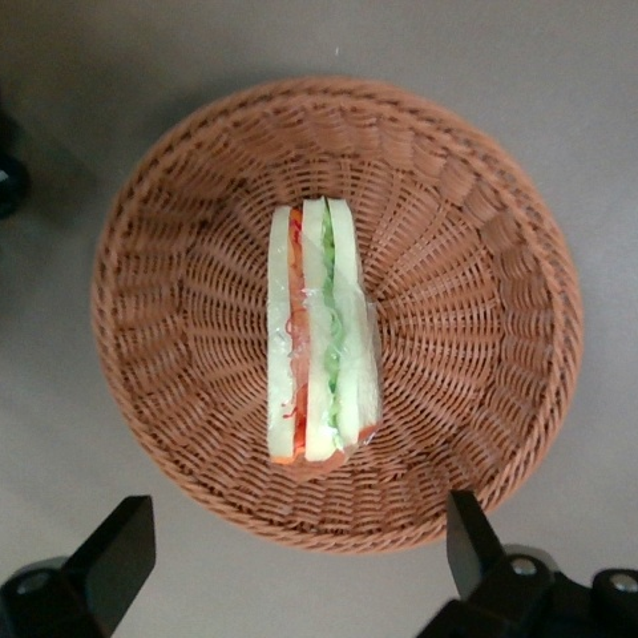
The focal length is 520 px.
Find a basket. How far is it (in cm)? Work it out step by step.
Pixel: (473, 289)
Edges: (130, 424), (542, 203)
Apparent size = sqrt((542 - 130)**2 + (424 - 203)**2) = 468 px
Physical size ~ 28.5 cm
Depth = focal length * physical size / apparent size = 520 * 28.5 / 468 = 31.7 cm
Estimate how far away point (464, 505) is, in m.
0.14
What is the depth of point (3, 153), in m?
0.34
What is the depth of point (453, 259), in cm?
31.8
